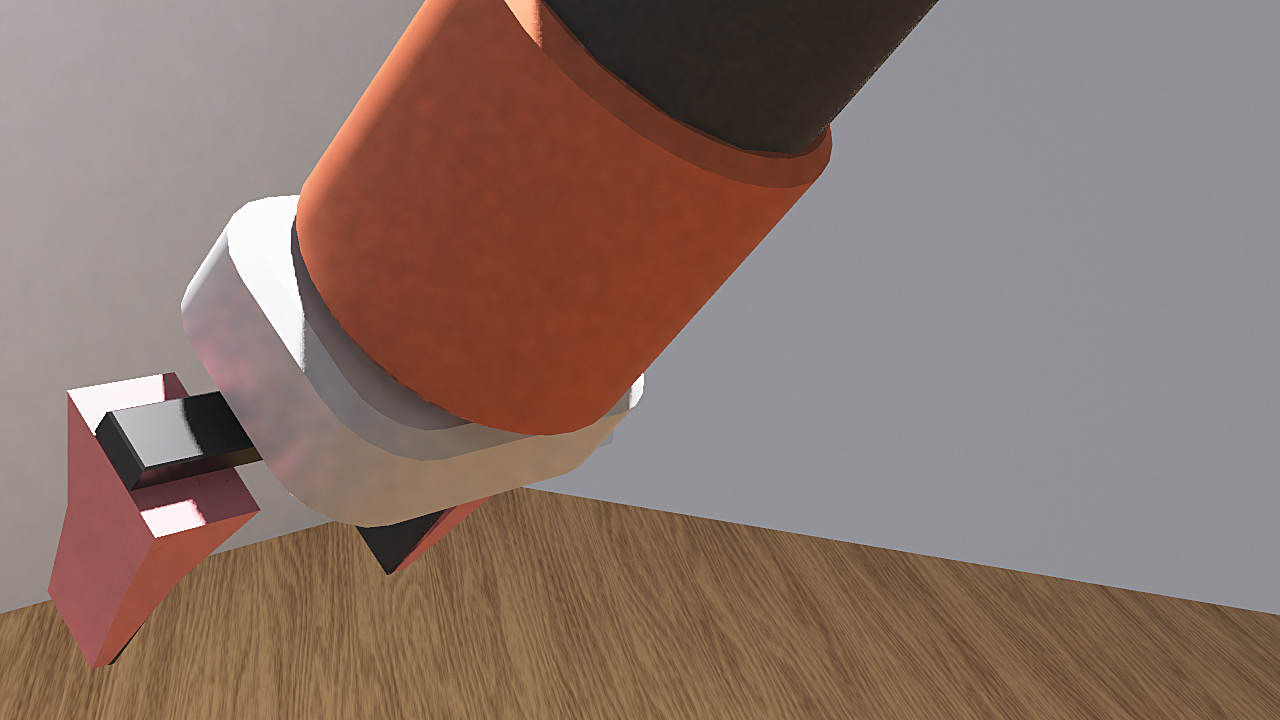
Range to the surface at (256,230)? Roughly is fine. Answer: The picture puts the surface at (256,230) at a depth of 0.3 metres.
What is the distance between the surface at (346,332) and the surface at (707,696), measured point to point? Roughly is fine. Answer: As the crow flies, the surface at (346,332) to the surface at (707,696) is 3.2 metres.
Q: distance between the surface at (256,230) and the surface at (401,667)? Roughly is fine. Answer: The direct distance between the surface at (256,230) and the surface at (401,667) works out to 3.0 metres.
More than 0.14 metres between the camera and the surface at (557,164)? Return a boolean. Answer: true
what depth is the surface at (782,551) at
Roughly is fine. Answer: The depth of the surface at (782,551) is 4.3 metres.
